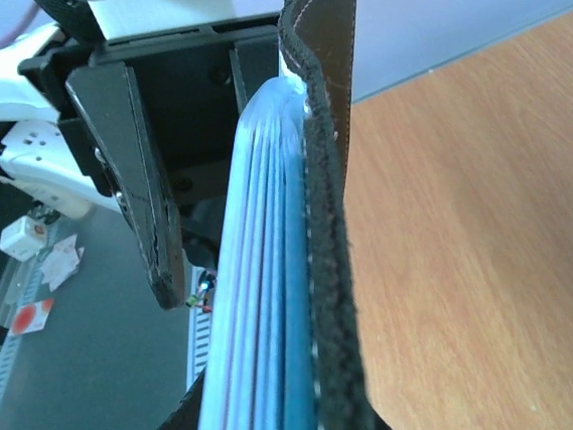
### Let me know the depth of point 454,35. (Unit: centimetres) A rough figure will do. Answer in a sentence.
In camera coordinates, point 454,35 has a depth of 64 centimetres.

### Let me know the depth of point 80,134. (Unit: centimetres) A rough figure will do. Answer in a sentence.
In camera coordinates, point 80,134 has a depth of 15 centimetres.

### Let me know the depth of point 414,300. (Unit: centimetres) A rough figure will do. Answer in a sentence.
In camera coordinates, point 414,300 has a depth of 41 centimetres.

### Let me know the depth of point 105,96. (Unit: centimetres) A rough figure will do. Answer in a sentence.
In camera coordinates, point 105,96 has a depth of 12 centimetres.

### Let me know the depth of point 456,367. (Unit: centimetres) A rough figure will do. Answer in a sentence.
In camera coordinates, point 456,367 has a depth of 36 centimetres.

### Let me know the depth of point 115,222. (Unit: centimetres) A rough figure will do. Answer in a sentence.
In camera coordinates, point 115,222 has a depth of 70 centimetres.

